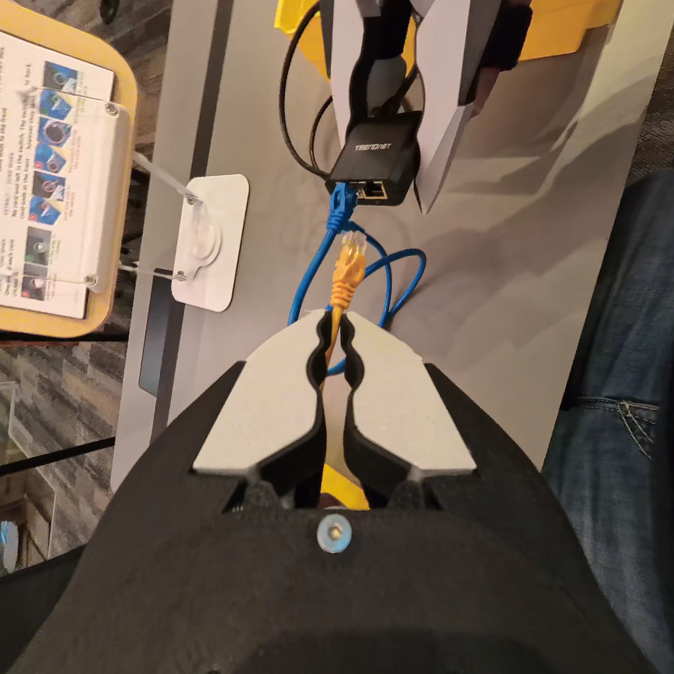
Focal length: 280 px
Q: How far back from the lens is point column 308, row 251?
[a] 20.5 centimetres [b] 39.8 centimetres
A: [b] 39.8 centimetres
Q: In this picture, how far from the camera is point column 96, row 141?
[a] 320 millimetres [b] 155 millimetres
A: [a] 320 millimetres
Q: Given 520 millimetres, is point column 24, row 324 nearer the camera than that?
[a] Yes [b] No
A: [a] Yes
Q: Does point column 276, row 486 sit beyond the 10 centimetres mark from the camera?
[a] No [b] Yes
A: [a] No
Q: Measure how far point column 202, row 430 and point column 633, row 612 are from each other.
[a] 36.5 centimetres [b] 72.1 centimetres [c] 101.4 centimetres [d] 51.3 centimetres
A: [a] 36.5 centimetres
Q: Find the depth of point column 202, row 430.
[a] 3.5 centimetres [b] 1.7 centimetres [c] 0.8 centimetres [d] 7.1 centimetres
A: [d] 7.1 centimetres
